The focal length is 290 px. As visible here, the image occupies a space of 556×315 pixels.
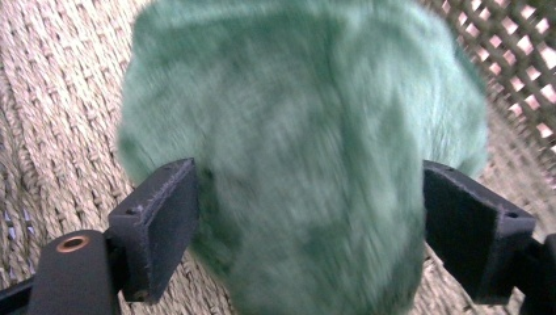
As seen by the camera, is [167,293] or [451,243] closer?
[451,243]

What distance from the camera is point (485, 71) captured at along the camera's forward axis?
0.519 ft

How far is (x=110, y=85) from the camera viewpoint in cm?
16.4

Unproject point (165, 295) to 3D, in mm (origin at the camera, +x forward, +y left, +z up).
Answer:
(138, 55, -67)

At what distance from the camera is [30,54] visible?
0.557 feet

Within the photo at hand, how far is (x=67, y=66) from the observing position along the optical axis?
0.168 m

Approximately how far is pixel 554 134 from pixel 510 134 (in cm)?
1.7

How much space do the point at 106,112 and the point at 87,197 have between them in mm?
48

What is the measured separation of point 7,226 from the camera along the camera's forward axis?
14.4 centimetres

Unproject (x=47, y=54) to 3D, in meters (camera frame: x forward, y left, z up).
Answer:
(0.170, 0.138, 0.062)

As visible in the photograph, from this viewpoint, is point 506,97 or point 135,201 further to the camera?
point 506,97

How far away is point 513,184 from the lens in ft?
0.493

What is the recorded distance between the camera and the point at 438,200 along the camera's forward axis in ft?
0.276

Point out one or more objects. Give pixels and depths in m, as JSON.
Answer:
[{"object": "woven basket floor", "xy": [59, 99], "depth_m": 0.163}]

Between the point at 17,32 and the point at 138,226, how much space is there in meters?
0.192

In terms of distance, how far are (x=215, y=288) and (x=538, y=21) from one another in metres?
0.190

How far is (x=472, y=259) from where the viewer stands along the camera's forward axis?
0.071 meters

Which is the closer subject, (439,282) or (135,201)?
(135,201)
